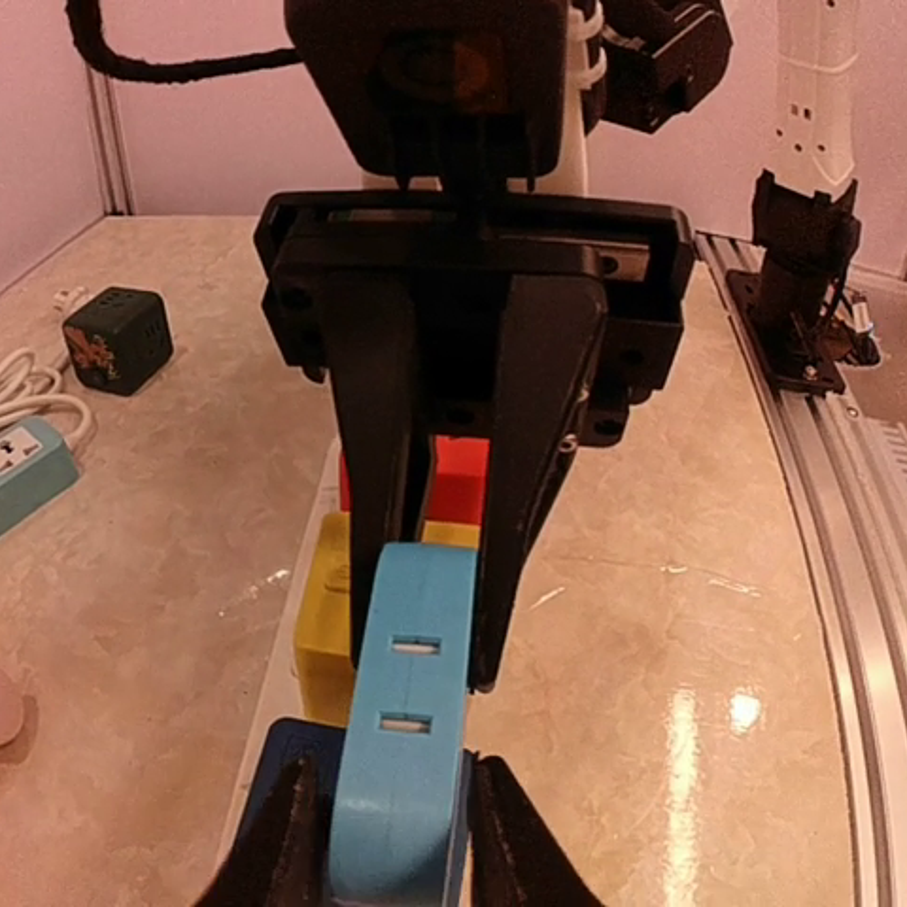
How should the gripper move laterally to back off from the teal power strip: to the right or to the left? right
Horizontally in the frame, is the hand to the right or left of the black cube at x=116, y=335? right
